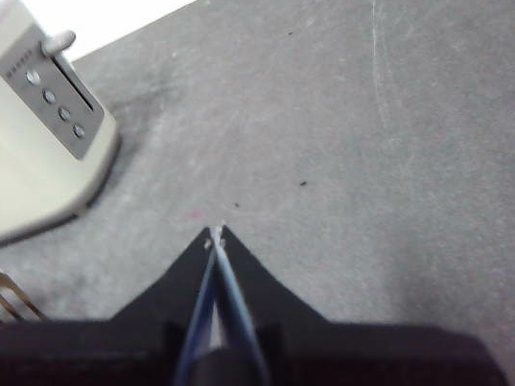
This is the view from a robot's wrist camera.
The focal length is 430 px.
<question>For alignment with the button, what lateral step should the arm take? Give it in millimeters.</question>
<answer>157 mm to the left.</answer>
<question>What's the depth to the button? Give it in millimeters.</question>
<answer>374 mm.</answer>
